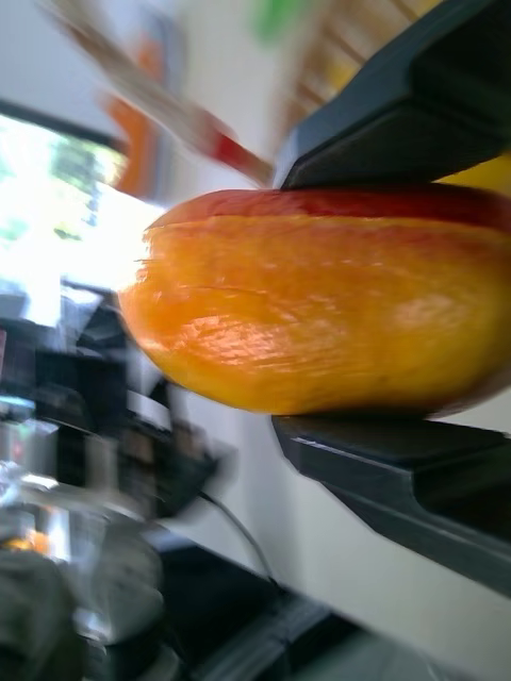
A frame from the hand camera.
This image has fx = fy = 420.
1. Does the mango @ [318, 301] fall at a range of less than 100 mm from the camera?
yes
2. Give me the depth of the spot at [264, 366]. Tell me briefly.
73 mm.
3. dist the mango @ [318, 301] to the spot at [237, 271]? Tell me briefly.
It comes to 15 mm.
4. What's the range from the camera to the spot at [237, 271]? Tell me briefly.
The camera is 71 mm from the spot at [237, 271].
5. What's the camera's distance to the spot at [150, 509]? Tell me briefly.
That's 257 mm.
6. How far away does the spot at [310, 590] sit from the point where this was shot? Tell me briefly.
Roughly 351 mm.
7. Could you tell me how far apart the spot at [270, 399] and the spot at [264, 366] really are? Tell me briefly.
8 mm
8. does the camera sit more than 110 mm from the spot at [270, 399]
no
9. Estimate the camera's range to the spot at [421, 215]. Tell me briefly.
Roughly 65 mm.
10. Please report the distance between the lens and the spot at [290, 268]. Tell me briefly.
Somewhere near 68 mm.
